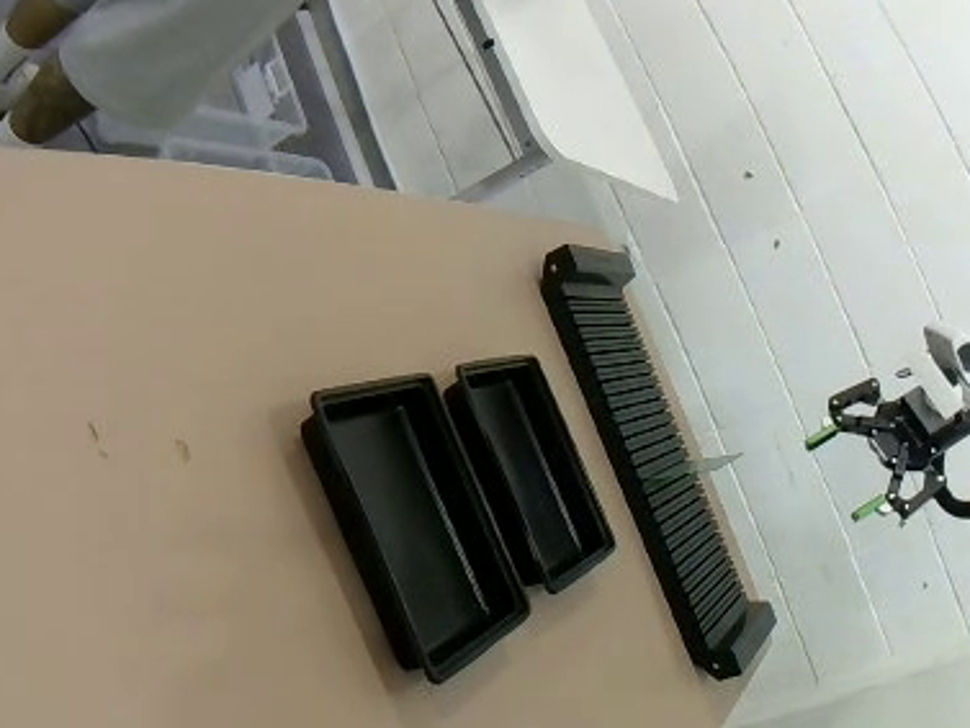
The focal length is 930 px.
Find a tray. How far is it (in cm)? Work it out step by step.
Location: (382, 446)
Opposite edges: (358, 386), (472, 656)
Apparent size = sqrt((472 - 358)**2 + (656 - 386)**2) = 293 px
True size ~ 18.9 cm
Depth = focal length * true size / apparent size = 930 * 18.9 / 293 = 60.0 cm
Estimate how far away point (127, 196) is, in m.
0.48
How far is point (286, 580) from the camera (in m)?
0.50
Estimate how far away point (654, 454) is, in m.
1.00
